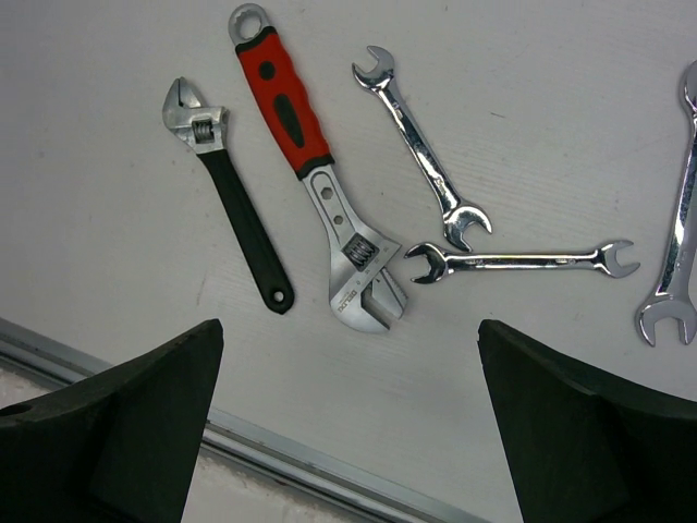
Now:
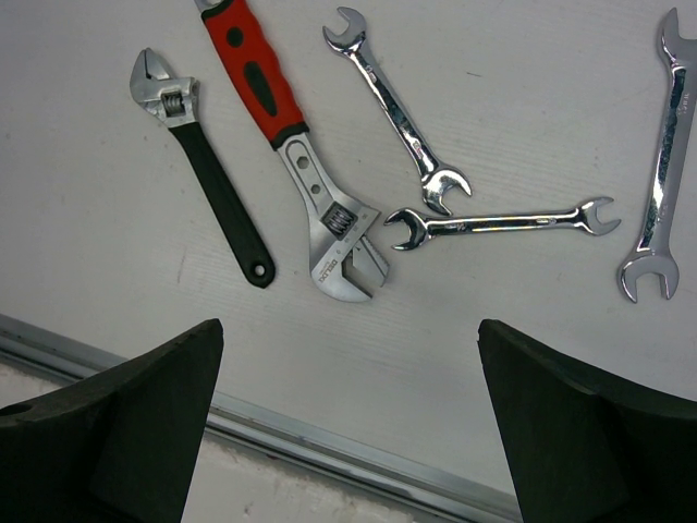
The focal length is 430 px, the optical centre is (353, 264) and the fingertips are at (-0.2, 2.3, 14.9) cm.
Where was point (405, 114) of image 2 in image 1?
[429, 151]
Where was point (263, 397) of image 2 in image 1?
[275, 422]
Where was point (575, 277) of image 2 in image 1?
[592, 318]
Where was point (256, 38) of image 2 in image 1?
[287, 72]
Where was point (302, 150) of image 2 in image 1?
[326, 182]
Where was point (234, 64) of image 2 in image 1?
[265, 96]
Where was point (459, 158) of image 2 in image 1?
[480, 195]
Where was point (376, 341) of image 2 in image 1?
[391, 372]
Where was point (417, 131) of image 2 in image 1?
[441, 167]
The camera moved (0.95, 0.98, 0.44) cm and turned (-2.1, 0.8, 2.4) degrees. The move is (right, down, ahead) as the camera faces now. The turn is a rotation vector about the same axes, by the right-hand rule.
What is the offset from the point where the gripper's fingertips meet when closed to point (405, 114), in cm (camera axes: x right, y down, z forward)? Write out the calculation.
In image 1: (429, 151)
Lens distortion: small
Without the rotation = (429, 151) rotated by (2.1, -0.8, -2.4) degrees = (418, 131)
Disparity in y = 131 − 114 = 17 px
Pixels from centre = 131 − 264 = -133 px
Depth = (focal length × move down − pixels from centre × move ahead) ÷ disparity = (430 × 0.98 − (-133) × 0.44) ÷ 17 = (421.4 − (-58.52)) ÷ 17 = 479.92 ÷ 17 = 28.2 cm
Right of the camera = (x − centre x) × depth ÷ focal length = (405 − 353) × 28.2 ÷ 430 = 3.4 cm
Down from the camera = (y − centre y) × depth ÷ focal length = (114 − 264) × 28.2 ÷ 430 = -9.8 cm
Offset = (right, down, depth) − fingertips = (3.4, -9.8, 28.2) − (-0.2, 2.3, 14.9) = (3.6, -12.1, 13.3) cm
Would the fingertips close on that exact spot? no
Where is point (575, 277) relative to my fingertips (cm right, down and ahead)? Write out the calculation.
In image 1: (592, 318)
Lens distortion: small
Without the rotation = (592, 318) rotated by (2.1, -0.8, -2.4) degrees = (585, 292)
Disparity in y = 292 − 277 = 15 px
Pixels from centre = 292 − 264 = 28 px
Depth = (focal length × move down − pixels from centre × move ahead) ÷ disparity = (430 × 0.98 − 28 × 0.44) ÷ 15 = (421.4 − 12.32) ÷ 15 = 409.08 ÷ 15 = 27.3 cm
Right of the camera = (x − centre x) × depth ÷ focal length = (575 − 353) × 27.3 ÷ 430 = 14.1 cm
Down from the camera = (y − centre y) × depth ÷ focal length = (277 − 264) × 27.3 ÷ 430 = 0.8 cm
Offset = (right, down, depth) − fingertips = (14.1, 0.8, 27.3) − (-0.2, 2.3, 14.9) = (14.3, -1.5, 12.4) cm
Would the fingertips close on that exact spot? no
